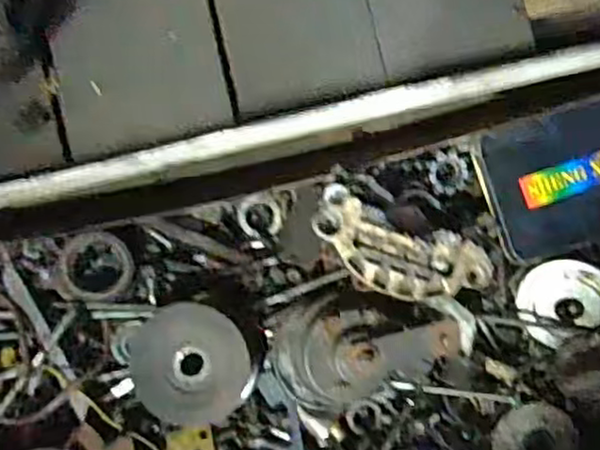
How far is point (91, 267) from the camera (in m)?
0.460
